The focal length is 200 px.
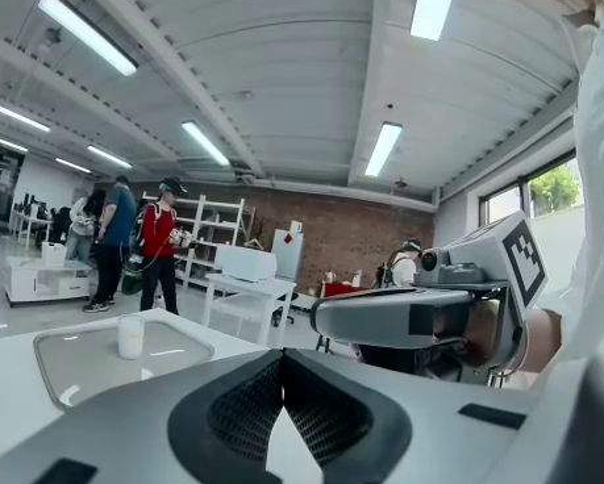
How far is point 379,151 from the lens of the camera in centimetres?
237.7

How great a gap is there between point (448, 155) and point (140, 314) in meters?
3.781

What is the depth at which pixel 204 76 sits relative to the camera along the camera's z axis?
1844 millimetres

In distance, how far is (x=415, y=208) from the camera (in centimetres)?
386.9

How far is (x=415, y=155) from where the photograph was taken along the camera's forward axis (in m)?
2.843

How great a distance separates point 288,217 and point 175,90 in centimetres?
314.3

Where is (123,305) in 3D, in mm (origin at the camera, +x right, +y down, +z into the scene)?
(-2334, 834, 1953)

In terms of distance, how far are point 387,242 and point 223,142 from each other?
382.4 cm

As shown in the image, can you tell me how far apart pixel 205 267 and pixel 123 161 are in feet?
11.667

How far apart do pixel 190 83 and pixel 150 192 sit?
445.0cm

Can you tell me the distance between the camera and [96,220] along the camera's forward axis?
2.135 m

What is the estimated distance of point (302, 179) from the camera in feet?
14.798

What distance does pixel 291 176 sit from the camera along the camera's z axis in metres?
4.490

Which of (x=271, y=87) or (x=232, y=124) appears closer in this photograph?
(x=271, y=87)

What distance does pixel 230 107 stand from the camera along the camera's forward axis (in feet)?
7.906

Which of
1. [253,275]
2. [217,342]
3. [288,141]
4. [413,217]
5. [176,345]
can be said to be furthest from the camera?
[413,217]

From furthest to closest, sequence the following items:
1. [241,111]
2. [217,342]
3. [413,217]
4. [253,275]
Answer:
1. [413,217]
2. [241,111]
3. [253,275]
4. [217,342]

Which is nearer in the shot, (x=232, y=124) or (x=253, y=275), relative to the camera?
(x=253, y=275)

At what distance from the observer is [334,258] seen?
4166 mm

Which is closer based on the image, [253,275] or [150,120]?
[253,275]

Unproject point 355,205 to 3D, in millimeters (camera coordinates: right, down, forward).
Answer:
(1160, -777, 4219)

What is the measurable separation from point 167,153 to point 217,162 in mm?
1211

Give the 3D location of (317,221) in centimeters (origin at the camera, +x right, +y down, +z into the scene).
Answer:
(34.2, -44.1, 429.9)
